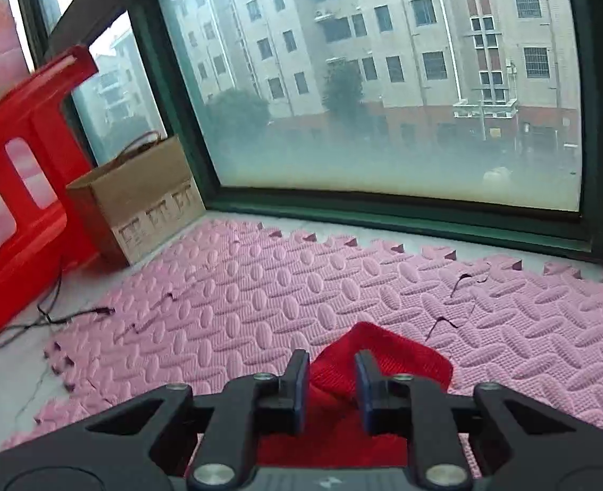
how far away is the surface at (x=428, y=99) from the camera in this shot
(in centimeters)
36.7 cm
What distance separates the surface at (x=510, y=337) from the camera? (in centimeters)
22.9 cm
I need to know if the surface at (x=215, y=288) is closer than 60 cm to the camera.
Yes
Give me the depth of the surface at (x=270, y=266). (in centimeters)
38.4 cm
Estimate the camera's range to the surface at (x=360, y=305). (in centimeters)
30.0 cm
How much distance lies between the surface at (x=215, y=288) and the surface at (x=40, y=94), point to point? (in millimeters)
493 mm
